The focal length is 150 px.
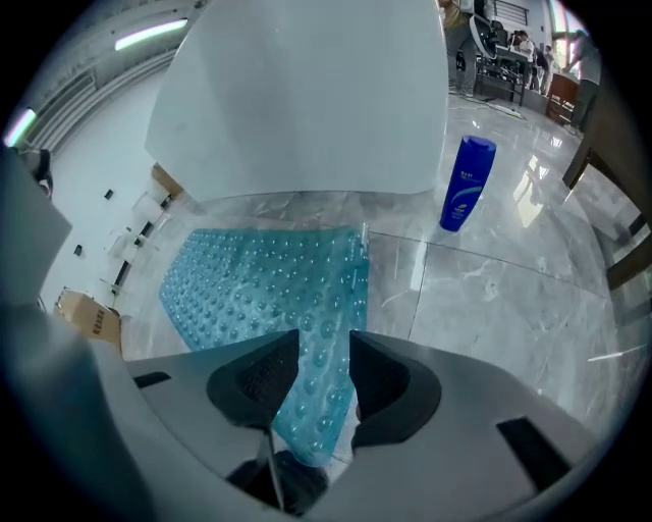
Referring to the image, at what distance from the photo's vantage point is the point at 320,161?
340 millimetres

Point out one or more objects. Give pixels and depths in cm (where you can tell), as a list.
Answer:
- blue bottle (468, 185)
- white bathtub (307, 93)
- mat (266, 297): 29.8 cm

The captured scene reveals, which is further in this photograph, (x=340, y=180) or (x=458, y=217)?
(x=340, y=180)

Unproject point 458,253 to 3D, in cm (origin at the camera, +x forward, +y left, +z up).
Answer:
(23.0, -24.4, 0.6)

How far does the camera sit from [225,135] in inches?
13.44

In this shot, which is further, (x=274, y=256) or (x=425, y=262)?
(x=274, y=256)

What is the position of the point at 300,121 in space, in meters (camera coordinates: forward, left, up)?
(0.265, 0.058, 0.292)

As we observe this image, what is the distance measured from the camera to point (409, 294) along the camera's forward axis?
0.227 m

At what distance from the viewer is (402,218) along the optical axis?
0.992 feet

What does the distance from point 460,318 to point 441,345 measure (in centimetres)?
5.2

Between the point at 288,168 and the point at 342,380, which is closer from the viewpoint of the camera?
the point at 342,380

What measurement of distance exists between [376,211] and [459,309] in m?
0.255

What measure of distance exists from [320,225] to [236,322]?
0.291 meters

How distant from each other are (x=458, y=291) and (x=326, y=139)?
0.389 meters

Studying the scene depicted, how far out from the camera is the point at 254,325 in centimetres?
27.5

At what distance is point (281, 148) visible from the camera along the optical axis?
0.341 meters

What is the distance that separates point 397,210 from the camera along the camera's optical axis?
0.317 meters

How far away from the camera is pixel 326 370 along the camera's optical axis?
0.197 metres
